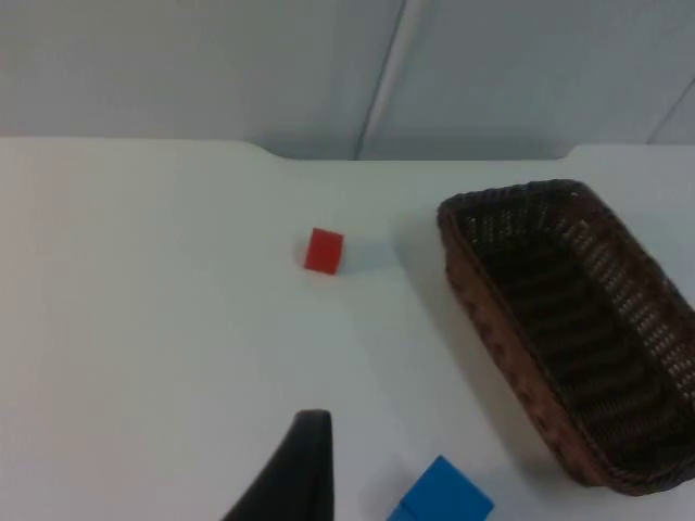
The spot at (381, 246) is how far from the camera (cm)? Leave out the unit. 64.3
How much is the distance from the spot at (367, 41) to the spot at (26, 397) (cm)? Leave out the unit. 42.0
From this vantage point, how far off is the spot at (367, 41) (cm)? Leave out the unit. 62.8
Between the spot at (240, 369) and the spot at (535, 227), which is further from where the shot was taken? spot at (535, 227)
Camera distance of the spot at (26, 397) (cm)? Leave out the unit. 46.8
closer one? the spot at (209, 344) / the spot at (391, 48) spot at (209, 344)
I'm wondering how far the spot at (535, 227) is from the spot at (391, 48). [cm] Leave out the unit. 22.6
